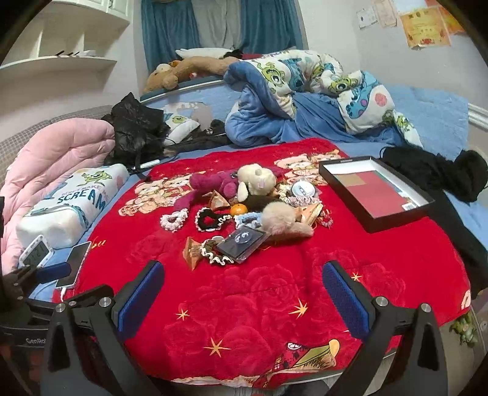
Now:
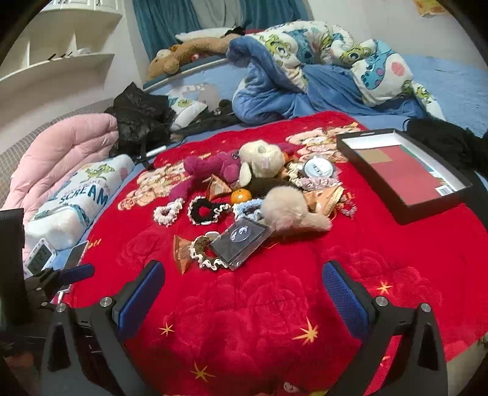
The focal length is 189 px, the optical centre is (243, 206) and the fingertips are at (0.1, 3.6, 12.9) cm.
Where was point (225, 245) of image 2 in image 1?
[231, 246]
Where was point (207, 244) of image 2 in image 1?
[214, 246]
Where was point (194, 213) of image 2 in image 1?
[200, 221]
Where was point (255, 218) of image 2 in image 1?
[253, 226]
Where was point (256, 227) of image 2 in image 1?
[255, 232]
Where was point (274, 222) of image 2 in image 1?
[270, 228]
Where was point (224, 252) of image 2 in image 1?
[232, 250]
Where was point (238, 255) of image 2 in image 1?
[242, 253]
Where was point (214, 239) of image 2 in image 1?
[219, 242]
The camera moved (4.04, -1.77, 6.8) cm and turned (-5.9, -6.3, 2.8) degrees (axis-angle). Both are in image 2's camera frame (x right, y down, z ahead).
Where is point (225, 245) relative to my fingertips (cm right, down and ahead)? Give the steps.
Same point in image 1: (231, 246)
Lens distortion: small
Corrected for the turn = (231, 246) rotated by (5.9, 6.3, -2.8) degrees = (253, 226)
Shift in x = 253 - 225 = 28 px
Pixels from centre = 253 - 243 = 10 px
Depth = (focal length * move right - pixels from centre * move ahead) / shift = (189 * 4.04 - 10 * 6.8) / 28 = (763.56 - 68) / 28 = 695.56 / 28 = 24.8 cm
Right of the camera = (x - centre x) * depth / focal length = (225 - 243) * 24.8 / 189 = -2.4 cm
Down from the camera = (y - centre y) * depth / focal length = (245 - 206) * 24.8 / 189 = 5.1 cm
Offset = (right, down, depth) - fingertips = (-2.4, 5.1, 24.8) - (0.1, 3.6, 12.9) = (-2.5, 1.5, 11.9) cm
If I closed now, would that point be between the fingertips? no
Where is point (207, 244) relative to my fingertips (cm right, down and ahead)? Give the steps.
Same point in image 1: (214, 246)
Lens distortion: small
Corrected for the turn = (214, 246) rotated by (5.9, 6.3, -2.8) degrees = (237, 227)
Shift in x = 237 - 207 = 30 px
Pixels from centre = 237 - 243 = -6 px
Depth = (focal length * move right - pixels from centre * move ahead) / shift = (189 * 4.04 - (-6) * 6.8) / 30 = (763.56 - (-40.8)) / 30 = 804.36 / 30 = 26.8 cm
Right of the camera = (x - centre x) * depth / focal length = (207 - 243) * 26.8 / 189 = -5.1 cm
Down from the camera = (y - centre y) * depth / focal length = (244 - 206) * 26.8 / 189 = 5.4 cm
Offset = (right, down, depth) - fingertips = (-5.1, 5.4, 26.8) - (0.1, 3.6, 12.9) = (-5.2, 1.8, 13.9) cm
If I closed now, would that point be between the fingertips? no
